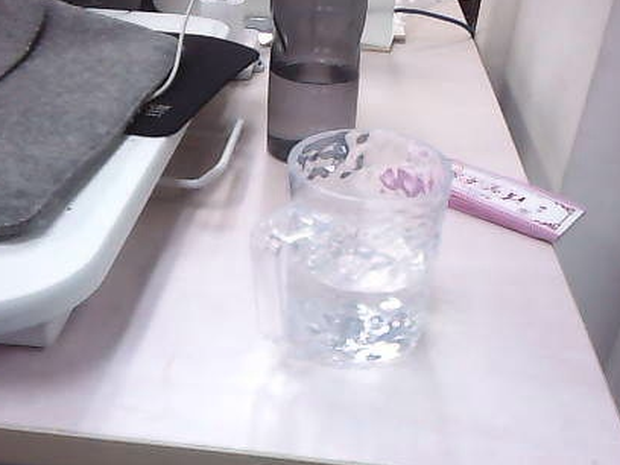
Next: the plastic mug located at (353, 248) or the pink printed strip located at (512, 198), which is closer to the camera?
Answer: The plastic mug
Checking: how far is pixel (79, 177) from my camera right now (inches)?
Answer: 14.6 in
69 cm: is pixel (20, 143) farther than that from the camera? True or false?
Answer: False
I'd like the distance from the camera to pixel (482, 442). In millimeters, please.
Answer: 312 mm
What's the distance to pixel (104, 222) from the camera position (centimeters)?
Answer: 34.4 cm
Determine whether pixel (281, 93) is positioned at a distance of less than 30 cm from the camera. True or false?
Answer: False
